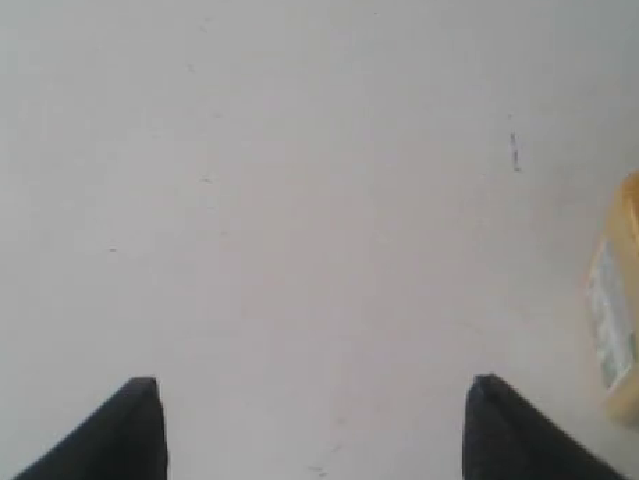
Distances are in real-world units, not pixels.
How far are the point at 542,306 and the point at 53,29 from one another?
468 millimetres

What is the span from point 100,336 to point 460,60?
0.31 metres

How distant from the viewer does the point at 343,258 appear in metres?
0.44

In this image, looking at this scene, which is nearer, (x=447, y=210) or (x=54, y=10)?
(x=447, y=210)

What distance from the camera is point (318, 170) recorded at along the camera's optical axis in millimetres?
474

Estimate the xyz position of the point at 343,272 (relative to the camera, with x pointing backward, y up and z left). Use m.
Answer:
(-0.435, -0.020, -0.015)

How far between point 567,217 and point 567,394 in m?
0.11

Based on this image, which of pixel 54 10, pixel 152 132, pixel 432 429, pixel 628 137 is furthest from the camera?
pixel 54 10

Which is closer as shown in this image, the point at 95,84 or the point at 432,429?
the point at 432,429

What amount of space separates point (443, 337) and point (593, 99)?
18.8 centimetres

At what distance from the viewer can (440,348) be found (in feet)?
1.31

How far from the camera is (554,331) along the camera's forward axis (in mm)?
392

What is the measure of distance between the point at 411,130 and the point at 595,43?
135 millimetres

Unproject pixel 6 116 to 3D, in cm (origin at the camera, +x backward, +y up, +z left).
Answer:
(-56.2, 10.2, 25.7)

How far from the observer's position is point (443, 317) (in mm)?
409

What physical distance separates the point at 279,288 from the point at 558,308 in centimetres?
16.9

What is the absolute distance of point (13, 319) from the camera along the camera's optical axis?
47.0 cm

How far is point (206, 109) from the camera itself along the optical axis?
1.708 ft

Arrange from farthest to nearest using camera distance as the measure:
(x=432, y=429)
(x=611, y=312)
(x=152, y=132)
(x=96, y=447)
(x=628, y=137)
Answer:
(x=152, y=132)
(x=628, y=137)
(x=432, y=429)
(x=611, y=312)
(x=96, y=447)

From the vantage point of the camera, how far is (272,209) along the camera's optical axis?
46.8cm

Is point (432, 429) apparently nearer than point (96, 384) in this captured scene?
Yes

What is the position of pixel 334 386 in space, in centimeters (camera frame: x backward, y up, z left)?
(-40.3, -8.6, -0.9)

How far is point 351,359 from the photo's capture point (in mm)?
409
